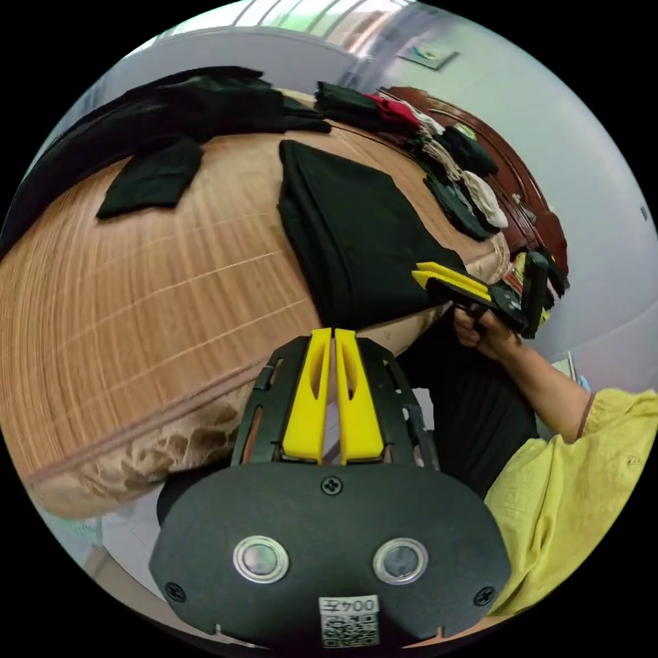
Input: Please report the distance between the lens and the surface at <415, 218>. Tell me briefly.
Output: From the lens, the surface at <415, 218> is about 12.9 in away.
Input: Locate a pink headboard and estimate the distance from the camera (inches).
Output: The camera can't see the pink headboard from here.
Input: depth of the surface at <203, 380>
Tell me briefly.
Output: From the lens, the surface at <203, 380> is about 5.6 in away.
